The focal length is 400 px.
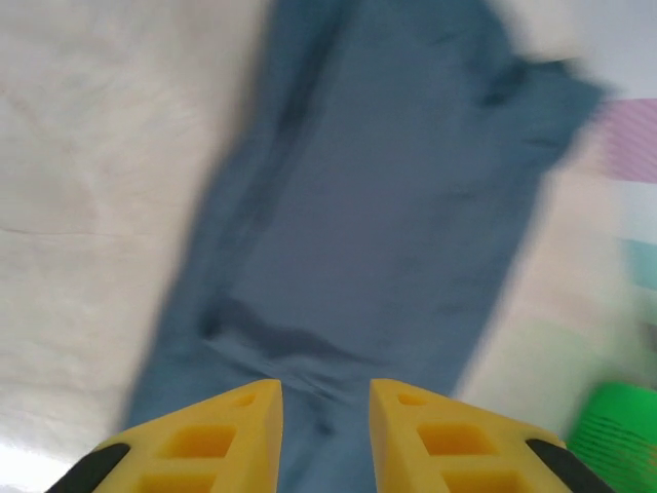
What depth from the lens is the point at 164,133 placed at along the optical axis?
151 mm

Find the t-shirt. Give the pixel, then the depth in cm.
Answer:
(389, 205), 22.0 cm

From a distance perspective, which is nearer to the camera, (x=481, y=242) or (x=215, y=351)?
(x=215, y=351)

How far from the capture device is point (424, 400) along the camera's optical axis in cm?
7.8

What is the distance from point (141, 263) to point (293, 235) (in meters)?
0.068

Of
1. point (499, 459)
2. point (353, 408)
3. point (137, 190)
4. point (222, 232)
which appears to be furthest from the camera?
point (353, 408)

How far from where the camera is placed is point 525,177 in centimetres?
27.9

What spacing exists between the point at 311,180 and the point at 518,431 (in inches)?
5.68

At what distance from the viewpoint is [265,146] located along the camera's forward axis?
173mm

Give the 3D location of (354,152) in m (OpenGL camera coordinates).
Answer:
(0.016, 0.047, -0.199)

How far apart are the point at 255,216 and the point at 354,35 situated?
0.093 m

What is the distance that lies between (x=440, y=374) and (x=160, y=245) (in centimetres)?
21.9

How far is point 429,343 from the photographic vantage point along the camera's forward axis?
0.898ft

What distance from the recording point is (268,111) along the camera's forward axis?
0.170m

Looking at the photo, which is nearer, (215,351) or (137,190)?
(137,190)

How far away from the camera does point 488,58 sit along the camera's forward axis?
229 millimetres

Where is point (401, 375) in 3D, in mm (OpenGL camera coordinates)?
(53, -85, -267)

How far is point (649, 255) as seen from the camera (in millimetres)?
400
